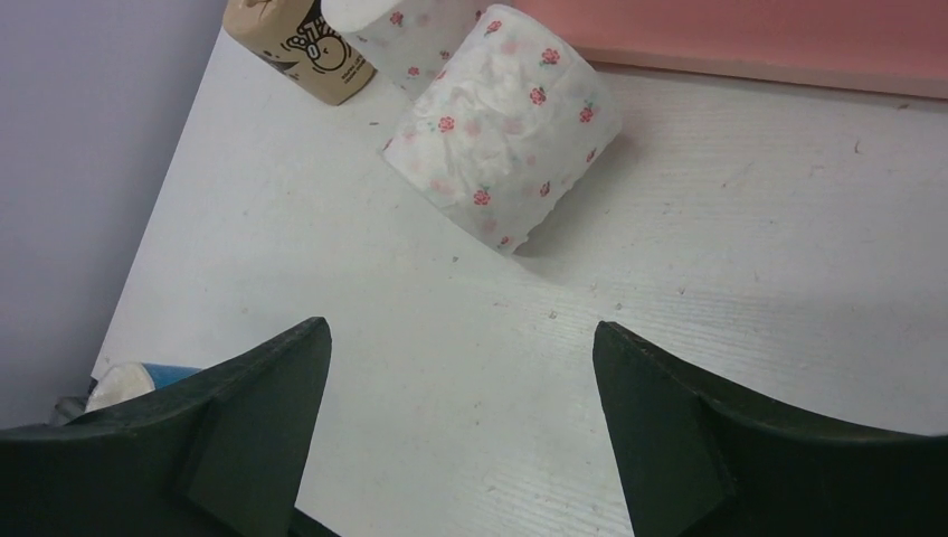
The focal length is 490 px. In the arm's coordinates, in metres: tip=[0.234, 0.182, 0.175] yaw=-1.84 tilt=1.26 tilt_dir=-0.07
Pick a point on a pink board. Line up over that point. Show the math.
Pink board: pixel (866, 45)
Spot straight below the gripper: (617, 377)
Error right in the picture ~ 0.151 m
Error up in the picture ~ 0.154 m
Picture right, in the arm's axes = (cos(yaw), sin(yaw)) = (cos(-1.84), sin(-1.84)) = (-0.266, -0.964)
Picture up, in the arm's axes = (-sin(yaw), cos(yaw)) = (0.964, -0.266)
Move = error right * picture right + error up * picture up = 0.151 * (-0.266, -0.964) + 0.154 * (0.964, -0.266) = (0.108, -0.187) m
Goal = tip + move = (0.234, 0.182) + (0.108, -0.187) = (0.342, -0.005) m
Distance to move = sqrt(0.108**2 + (-0.187)**2) = 0.216 m
Lined up already (within 0.02 m)? 0.216 >= 0.02, so no
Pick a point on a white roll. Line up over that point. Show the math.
White roll: pixel (511, 123)
Spot straight below the gripper: (617, 377)
Error right in the picture ~ -0.019 m
Error up in the picture ~ 0.129 m
Picture right, in the arm's axes = (cos(yaw), sin(yaw)) = (cos(-1.84), sin(-1.84)) = (-0.266, -0.964)
Picture up, in the arm's axes = (-sin(yaw), cos(yaw)) = (0.964, -0.266)
Move = error right * picture right + error up * picture up = -0.019 * (-0.266, -0.964) + 0.129 * (0.964, -0.266) = (0.129, -0.016) m
Goal = tip + move = (0.234, 0.182) + (0.129, -0.016) = (0.363, 0.166) m
Distance to move = sqrt(0.129**2 + (-0.016)**2) = 0.130 m
Lined up already (within 0.02 m)? 0.130 >= 0.02, so no
